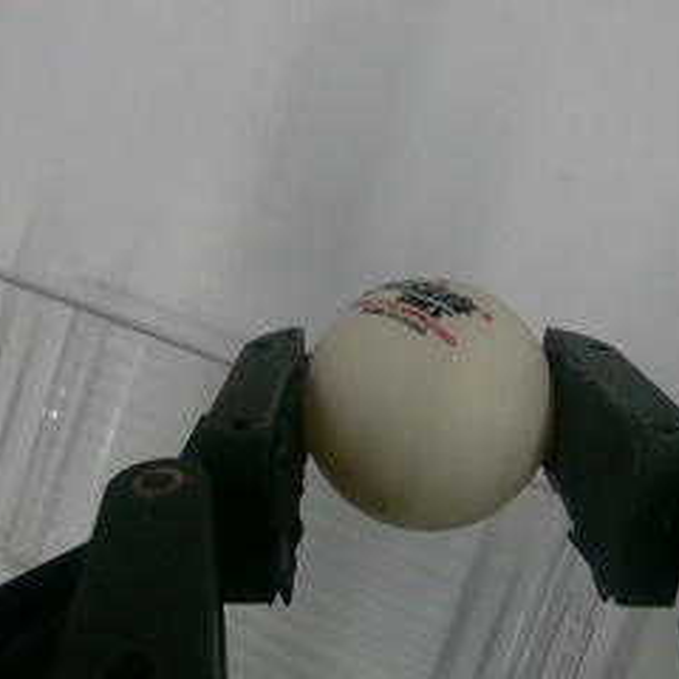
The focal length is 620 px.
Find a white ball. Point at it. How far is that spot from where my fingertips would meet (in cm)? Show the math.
Where the fingertips would meet: at (423, 380), depth ≈ 11.4 cm
White ball: at (425, 389), depth ≈ 7.1 cm
Forward = object depth - fingertip depth = 7.1 - 11.4 = -4.3 cm
Right of the fingertips ≈ -0.3 cm
Down from the fingertips ≈ -0.2 cm
Straight-line distance = √(forward² + right² + down²) = √((-4.3)² + (-0.3)² + (-0.2)²) = 4.3 cm
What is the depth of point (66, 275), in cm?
30.6
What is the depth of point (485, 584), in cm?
25.2
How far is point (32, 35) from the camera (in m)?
0.31
